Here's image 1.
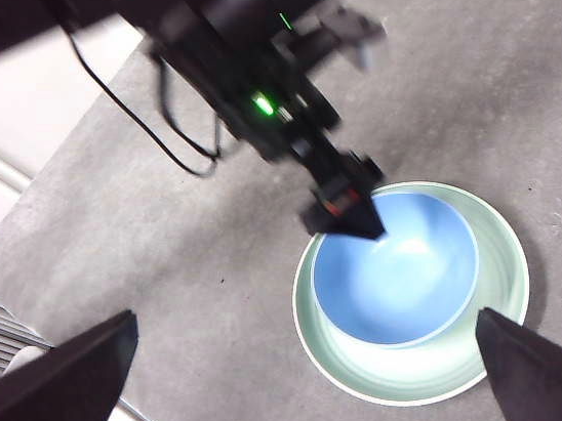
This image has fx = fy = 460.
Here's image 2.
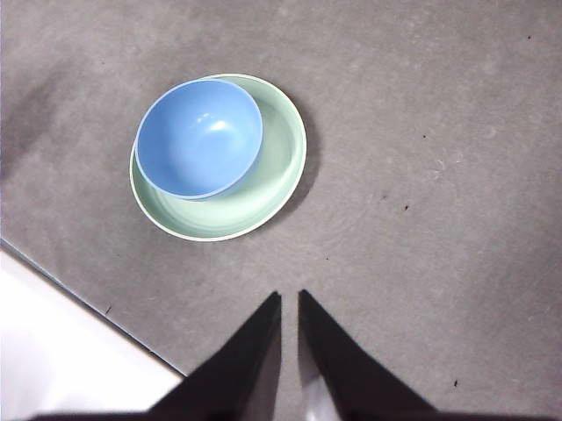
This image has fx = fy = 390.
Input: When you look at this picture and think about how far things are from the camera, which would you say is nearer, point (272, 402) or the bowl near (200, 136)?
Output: Point (272, 402).
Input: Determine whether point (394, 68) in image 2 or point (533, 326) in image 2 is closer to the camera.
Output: Point (533, 326) in image 2.
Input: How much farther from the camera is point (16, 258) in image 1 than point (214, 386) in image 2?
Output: 652 mm.
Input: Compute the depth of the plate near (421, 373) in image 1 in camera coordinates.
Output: 368 mm.
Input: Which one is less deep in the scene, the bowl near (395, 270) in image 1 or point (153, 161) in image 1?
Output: The bowl near (395, 270) in image 1.
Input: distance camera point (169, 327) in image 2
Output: 410 mm.
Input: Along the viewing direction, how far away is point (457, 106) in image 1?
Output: 487 mm.
